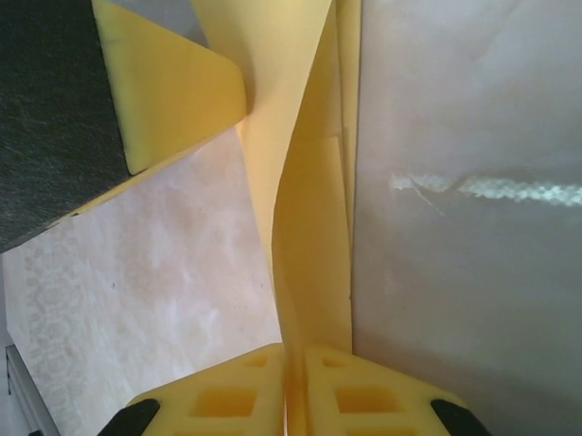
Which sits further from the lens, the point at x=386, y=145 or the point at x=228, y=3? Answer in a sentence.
Of the point at x=228, y=3 and the point at x=386, y=145, the one farther from the camera is the point at x=228, y=3.

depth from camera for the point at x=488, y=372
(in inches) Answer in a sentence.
The picture puts the point at x=488, y=372 at a depth of 2.6 inches.

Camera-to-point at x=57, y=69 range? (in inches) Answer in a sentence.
The point at x=57, y=69 appears at a camera distance of 2.7 inches.

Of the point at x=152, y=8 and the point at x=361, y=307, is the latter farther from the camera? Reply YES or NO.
NO

